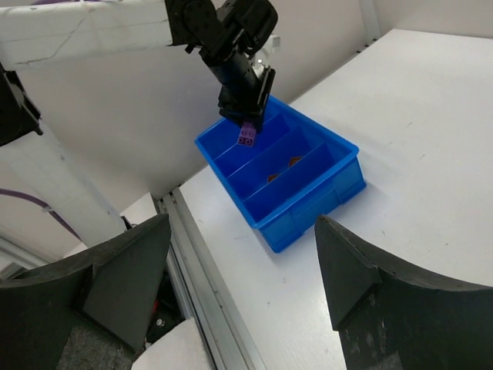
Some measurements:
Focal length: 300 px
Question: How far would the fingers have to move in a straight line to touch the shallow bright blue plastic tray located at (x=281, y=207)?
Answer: About 292 millimetres

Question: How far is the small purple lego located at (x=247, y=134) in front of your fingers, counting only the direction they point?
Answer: About 363 millimetres

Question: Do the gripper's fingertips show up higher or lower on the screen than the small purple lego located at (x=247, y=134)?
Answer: Lower

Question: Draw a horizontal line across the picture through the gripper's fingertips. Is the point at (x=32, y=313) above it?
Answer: No

